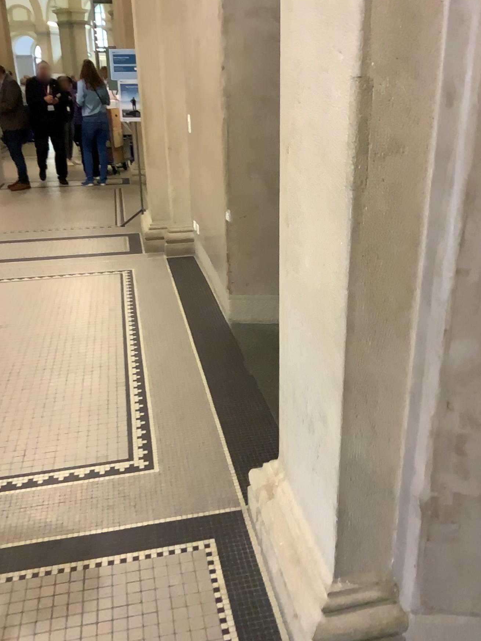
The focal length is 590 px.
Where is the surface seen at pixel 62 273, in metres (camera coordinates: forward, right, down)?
(4.97, -1.50, -0.39)

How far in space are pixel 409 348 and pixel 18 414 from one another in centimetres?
217

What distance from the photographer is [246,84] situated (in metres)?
3.35

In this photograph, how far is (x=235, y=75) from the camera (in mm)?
3331

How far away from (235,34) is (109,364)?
6.47 feet

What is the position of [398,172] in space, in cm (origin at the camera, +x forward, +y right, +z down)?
(117, 32, -30)

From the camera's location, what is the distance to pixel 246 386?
3.08 metres

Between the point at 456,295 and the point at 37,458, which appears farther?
the point at 37,458

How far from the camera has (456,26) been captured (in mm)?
1036

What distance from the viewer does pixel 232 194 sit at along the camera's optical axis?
11.9ft

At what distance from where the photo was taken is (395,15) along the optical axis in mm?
1057

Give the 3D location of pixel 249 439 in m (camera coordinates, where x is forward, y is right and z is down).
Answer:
(2.63, 0.04, 0.53)

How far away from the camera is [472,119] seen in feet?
3.47

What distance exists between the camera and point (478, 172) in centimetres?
110

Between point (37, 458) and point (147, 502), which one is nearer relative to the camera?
point (147, 502)

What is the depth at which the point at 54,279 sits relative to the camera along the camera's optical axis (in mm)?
4843

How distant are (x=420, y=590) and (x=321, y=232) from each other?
933 mm

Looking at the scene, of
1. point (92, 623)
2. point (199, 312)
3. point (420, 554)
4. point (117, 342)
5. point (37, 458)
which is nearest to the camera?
point (420, 554)

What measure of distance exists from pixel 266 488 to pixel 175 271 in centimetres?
317

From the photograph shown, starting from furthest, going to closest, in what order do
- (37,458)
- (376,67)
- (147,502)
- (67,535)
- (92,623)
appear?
1. (37,458)
2. (147,502)
3. (67,535)
4. (92,623)
5. (376,67)

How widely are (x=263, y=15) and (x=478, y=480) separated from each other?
2.79 metres

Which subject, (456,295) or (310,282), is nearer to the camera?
(456,295)

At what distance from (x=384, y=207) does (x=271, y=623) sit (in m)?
1.26
